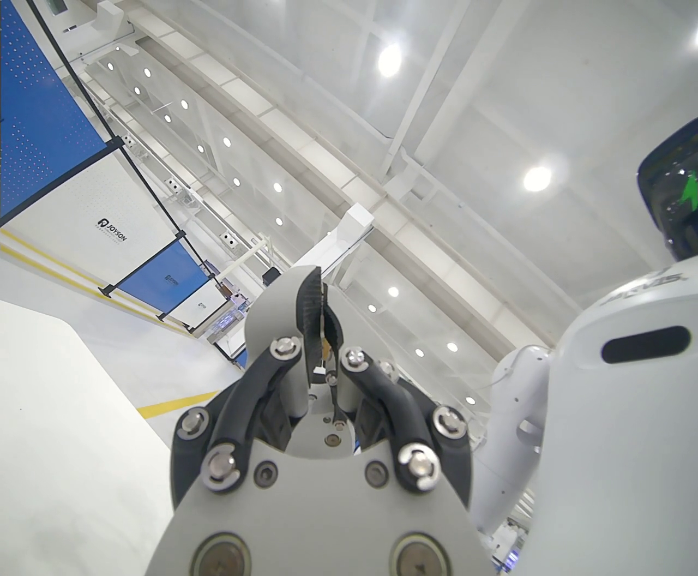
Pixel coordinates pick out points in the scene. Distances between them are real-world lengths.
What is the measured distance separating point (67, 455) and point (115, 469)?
8.0 centimetres

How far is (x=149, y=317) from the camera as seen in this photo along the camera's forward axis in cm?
365.6

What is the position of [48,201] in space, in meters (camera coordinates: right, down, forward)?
(-2.156, -0.689, 1.821)

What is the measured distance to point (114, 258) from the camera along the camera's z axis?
2.73 metres

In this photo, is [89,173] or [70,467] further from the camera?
[89,173]

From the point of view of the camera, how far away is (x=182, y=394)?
2.59 metres

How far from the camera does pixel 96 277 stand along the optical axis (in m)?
2.73

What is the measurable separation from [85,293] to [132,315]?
735mm

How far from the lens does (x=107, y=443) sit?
0.39 metres

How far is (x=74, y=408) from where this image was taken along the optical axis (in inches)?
14.98

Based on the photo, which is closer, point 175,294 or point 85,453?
point 85,453

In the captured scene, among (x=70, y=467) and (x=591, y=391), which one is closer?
(x=591, y=391)

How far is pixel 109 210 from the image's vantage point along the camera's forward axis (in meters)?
2.29

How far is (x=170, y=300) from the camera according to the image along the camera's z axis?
4.11m

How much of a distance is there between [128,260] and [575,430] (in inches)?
147.24

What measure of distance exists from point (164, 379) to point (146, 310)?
1.78m

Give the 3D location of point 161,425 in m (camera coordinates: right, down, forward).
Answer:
(-1.236, 0.985, 1.851)
